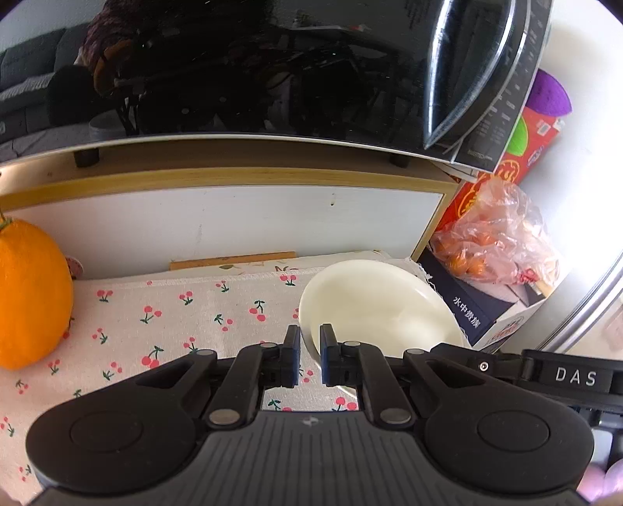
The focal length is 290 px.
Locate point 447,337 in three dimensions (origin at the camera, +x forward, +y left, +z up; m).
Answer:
(0.183, -0.098, -0.051)

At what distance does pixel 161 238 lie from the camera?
0.720 feet

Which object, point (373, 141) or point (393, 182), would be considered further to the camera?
point (393, 182)

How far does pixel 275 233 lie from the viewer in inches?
10.39

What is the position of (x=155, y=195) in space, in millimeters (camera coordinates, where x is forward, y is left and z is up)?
(195, 117, 52)

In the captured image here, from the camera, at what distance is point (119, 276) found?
21.8cm

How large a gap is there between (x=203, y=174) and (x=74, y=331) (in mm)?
155

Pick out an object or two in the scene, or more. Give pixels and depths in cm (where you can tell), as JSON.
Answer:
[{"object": "cherry-print cloth", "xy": [187, 315], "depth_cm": 19.9}, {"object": "black microwave", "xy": [272, 70], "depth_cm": 13.2}, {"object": "large orange fruit", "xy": [27, 295]}, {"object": "dark box", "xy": [479, 311], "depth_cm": 41.4}, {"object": "cream white bowl", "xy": [373, 307], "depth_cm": 20.6}]

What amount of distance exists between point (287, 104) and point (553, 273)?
1.787 feet

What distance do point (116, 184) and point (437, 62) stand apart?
0.25 metres

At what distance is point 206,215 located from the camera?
225mm

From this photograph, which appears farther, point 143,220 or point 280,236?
point 280,236

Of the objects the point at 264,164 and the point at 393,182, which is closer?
the point at 264,164

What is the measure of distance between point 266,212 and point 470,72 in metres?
0.20

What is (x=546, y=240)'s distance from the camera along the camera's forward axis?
41.9 cm

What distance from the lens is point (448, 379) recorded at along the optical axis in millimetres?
78

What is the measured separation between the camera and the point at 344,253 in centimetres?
29.5

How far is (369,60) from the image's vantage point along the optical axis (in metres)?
0.15
